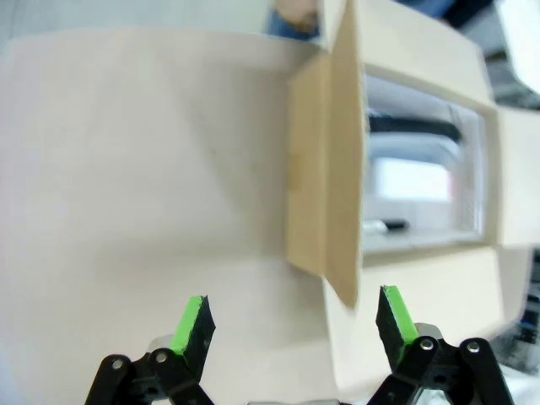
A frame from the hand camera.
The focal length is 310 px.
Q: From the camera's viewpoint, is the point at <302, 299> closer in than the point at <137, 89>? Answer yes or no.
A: No.
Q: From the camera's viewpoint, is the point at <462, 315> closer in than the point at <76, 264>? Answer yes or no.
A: No.
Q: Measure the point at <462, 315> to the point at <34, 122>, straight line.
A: Roughly 643 mm in a straight line.
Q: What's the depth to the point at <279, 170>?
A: It's 400 mm away.
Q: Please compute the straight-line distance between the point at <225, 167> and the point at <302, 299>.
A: roughly 211 mm
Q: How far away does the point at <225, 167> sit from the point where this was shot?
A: Roughly 376 mm from the viewpoint.
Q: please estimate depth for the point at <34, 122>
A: About 293 mm.
